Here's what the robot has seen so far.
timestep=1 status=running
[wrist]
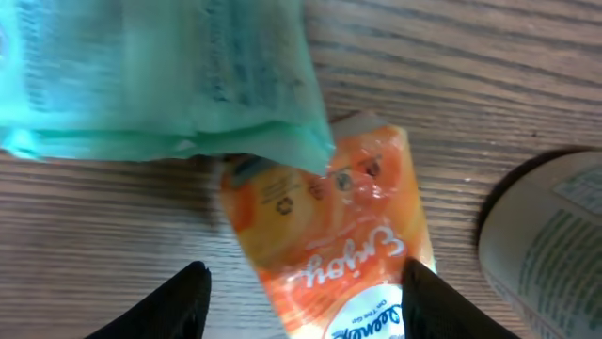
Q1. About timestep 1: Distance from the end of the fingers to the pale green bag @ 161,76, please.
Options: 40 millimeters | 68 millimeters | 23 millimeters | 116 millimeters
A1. 68 millimeters

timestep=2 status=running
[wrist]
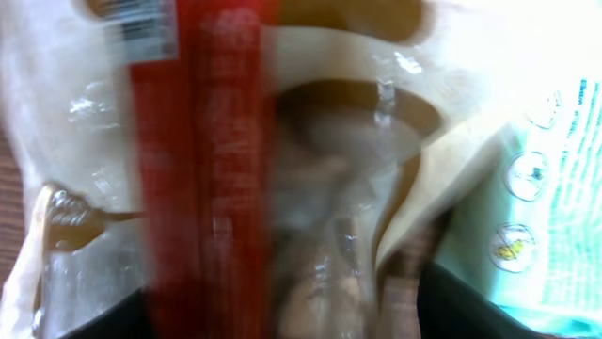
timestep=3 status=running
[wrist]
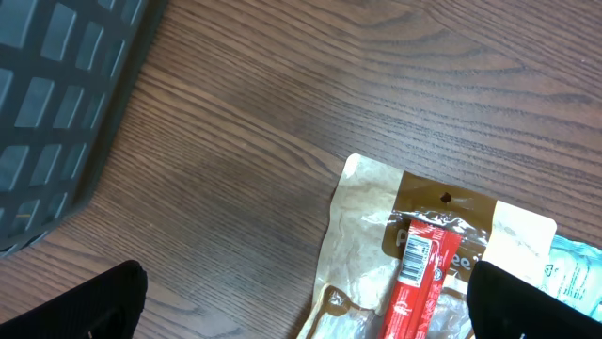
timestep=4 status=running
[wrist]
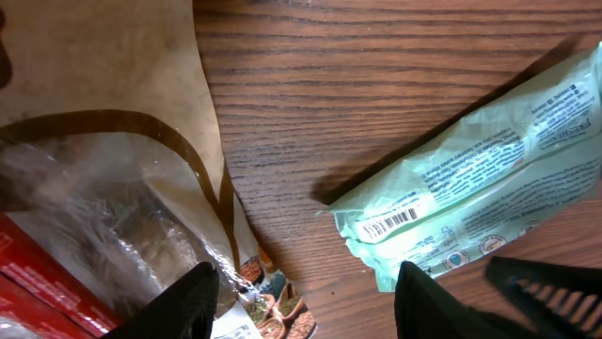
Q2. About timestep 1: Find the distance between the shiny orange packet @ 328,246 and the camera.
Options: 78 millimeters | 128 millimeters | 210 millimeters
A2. 78 millimeters

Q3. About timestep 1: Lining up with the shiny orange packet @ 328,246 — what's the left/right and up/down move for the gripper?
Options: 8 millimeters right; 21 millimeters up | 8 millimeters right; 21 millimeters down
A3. 8 millimeters right; 21 millimeters up

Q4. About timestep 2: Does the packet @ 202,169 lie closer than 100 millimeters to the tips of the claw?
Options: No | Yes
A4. Yes

